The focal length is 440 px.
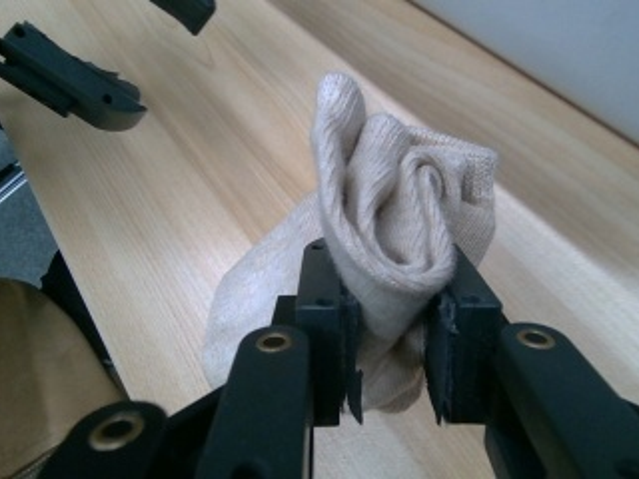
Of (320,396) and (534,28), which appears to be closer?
(320,396)

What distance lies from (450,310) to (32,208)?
144.3 centimetres

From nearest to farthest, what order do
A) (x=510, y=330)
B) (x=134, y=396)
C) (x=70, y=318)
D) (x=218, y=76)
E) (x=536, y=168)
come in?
(x=510, y=330) → (x=536, y=168) → (x=134, y=396) → (x=218, y=76) → (x=70, y=318)

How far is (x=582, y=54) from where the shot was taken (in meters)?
0.144

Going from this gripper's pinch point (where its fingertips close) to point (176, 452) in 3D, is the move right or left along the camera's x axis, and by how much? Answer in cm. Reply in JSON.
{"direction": "left", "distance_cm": 3.3}

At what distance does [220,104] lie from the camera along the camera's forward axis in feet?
0.767

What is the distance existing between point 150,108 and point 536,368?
0.247 metres

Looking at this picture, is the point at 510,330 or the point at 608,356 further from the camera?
the point at 608,356

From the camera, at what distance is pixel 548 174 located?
0.545ft

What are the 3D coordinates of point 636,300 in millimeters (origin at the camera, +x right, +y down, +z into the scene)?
(108, 21, 142)

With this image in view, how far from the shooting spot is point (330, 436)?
0.521ft

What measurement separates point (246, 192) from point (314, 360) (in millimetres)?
147

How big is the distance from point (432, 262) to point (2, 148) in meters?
1.709

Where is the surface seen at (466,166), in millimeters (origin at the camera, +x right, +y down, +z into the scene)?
(31, -15, 90)

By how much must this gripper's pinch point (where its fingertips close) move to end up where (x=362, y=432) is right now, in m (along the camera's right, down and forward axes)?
(0.001, 0.063, 0.044)

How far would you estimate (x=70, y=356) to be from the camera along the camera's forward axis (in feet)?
0.823

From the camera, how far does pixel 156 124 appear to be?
0.244 metres

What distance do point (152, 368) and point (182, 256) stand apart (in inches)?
2.02

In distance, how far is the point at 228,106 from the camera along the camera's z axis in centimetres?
23.2

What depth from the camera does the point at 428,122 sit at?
0.626 feet

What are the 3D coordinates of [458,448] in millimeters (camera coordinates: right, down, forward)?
(47, 71, 144)

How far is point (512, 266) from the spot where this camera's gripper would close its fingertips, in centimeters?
7.5

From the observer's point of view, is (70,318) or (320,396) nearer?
(320,396)

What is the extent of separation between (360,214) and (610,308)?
0.117m

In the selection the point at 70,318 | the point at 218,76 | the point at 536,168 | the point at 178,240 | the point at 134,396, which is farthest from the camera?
the point at 70,318

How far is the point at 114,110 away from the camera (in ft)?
0.465

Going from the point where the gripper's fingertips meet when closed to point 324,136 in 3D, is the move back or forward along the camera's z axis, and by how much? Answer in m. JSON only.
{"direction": "back", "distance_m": 0.033}
